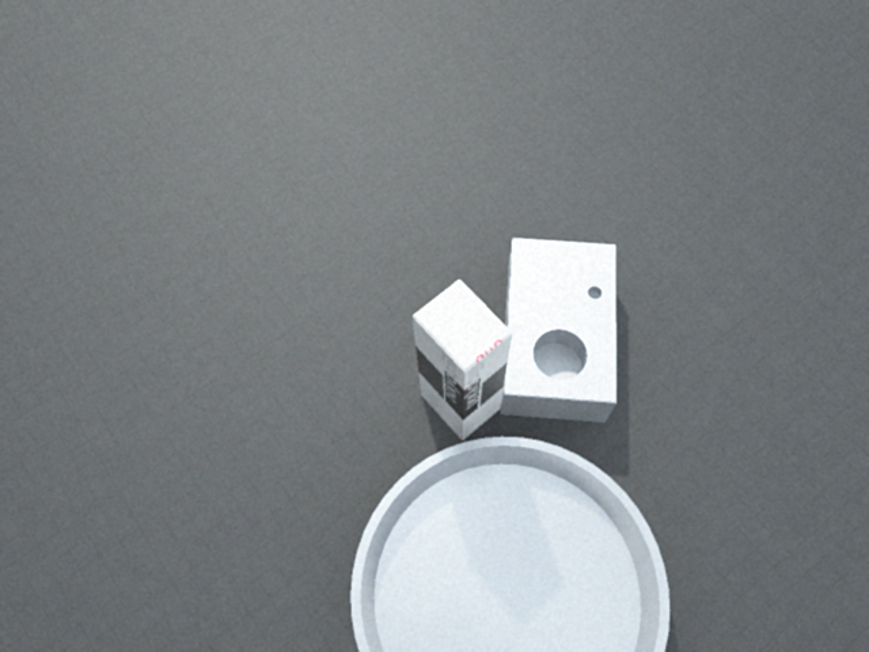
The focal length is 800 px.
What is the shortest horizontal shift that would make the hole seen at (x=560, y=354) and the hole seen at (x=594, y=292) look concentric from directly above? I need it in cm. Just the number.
3.0
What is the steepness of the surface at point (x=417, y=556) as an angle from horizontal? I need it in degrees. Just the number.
0
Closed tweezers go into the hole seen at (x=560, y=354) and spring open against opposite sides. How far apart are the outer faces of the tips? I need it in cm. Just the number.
2.1
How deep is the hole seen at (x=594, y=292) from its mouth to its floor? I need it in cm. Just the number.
0.5
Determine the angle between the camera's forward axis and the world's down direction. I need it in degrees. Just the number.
24
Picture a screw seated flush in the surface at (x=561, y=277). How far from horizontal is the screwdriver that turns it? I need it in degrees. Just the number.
90
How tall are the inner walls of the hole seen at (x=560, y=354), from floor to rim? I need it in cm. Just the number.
1.4
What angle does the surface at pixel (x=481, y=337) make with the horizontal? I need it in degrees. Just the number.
0
